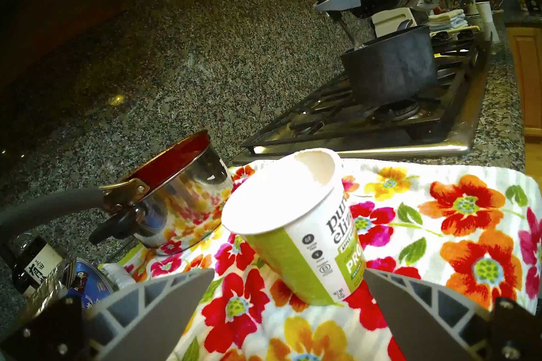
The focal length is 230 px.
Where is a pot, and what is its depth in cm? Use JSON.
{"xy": [390, 67], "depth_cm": 29.8}
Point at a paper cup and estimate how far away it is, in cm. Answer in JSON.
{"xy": [290, 216], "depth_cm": 11.9}
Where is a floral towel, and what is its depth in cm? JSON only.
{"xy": [412, 236], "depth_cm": 18.4}
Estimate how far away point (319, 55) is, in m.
0.831
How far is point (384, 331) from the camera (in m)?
0.138
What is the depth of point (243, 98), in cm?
65.5
